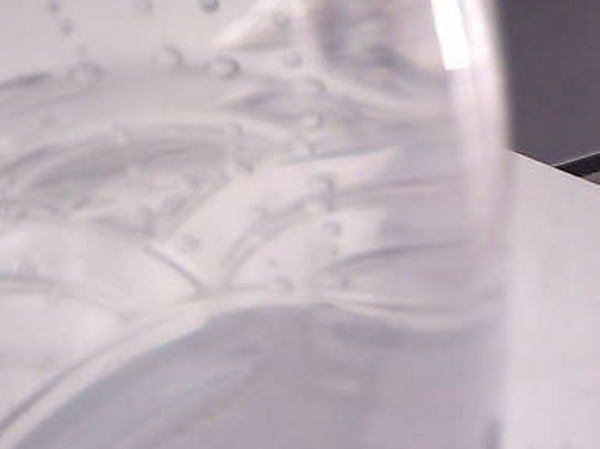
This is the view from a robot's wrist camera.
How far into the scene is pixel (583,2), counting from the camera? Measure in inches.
59.9 inches
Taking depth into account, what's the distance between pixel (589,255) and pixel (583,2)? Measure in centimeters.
137.9 centimeters
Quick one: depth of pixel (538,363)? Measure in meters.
0.261 meters
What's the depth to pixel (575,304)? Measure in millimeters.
287 millimeters
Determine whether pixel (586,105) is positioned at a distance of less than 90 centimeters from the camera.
nope
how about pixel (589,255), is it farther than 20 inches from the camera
nope
